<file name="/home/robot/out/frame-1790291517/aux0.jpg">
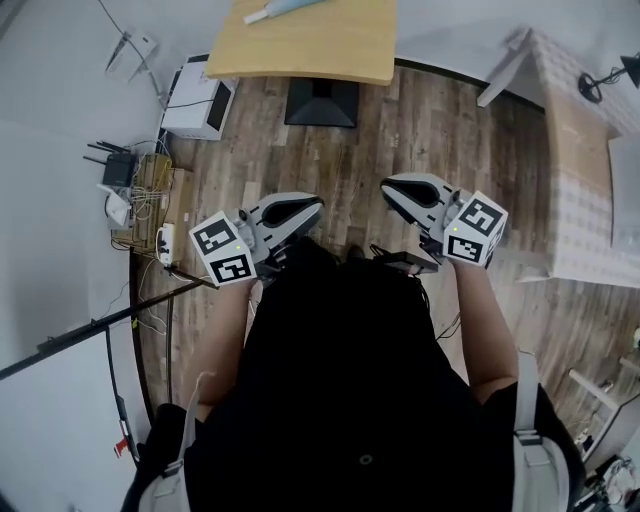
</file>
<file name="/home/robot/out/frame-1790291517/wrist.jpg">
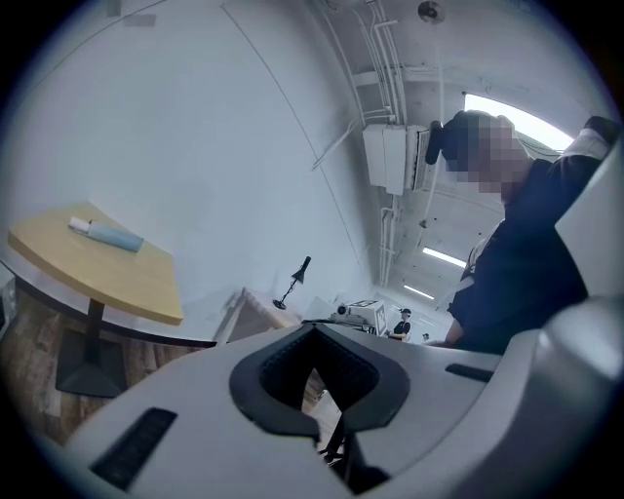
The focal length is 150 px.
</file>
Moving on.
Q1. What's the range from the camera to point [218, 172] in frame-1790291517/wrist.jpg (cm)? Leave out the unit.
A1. 77

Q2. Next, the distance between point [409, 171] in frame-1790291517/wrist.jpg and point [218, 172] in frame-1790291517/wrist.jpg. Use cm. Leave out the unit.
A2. 203

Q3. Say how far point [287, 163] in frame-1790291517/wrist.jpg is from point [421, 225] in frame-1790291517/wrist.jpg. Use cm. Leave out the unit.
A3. 219

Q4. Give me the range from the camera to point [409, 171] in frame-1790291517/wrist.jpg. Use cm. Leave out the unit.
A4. 153

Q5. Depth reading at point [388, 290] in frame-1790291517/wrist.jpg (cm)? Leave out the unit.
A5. 607

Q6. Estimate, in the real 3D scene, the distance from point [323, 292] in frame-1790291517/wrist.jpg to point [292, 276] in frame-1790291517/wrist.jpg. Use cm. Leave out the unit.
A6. 128

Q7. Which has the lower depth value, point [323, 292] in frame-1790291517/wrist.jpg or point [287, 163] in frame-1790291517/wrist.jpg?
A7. point [287, 163] in frame-1790291517/wrist.jpg

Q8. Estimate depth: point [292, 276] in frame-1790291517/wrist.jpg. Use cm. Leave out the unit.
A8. 133

